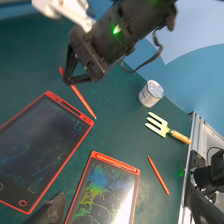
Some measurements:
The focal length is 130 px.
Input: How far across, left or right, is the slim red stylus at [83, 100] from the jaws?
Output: Something like 13 centimetres left.
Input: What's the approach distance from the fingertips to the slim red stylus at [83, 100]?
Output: The slim red stylus at [83, 100] is 28 centimetres ahead.
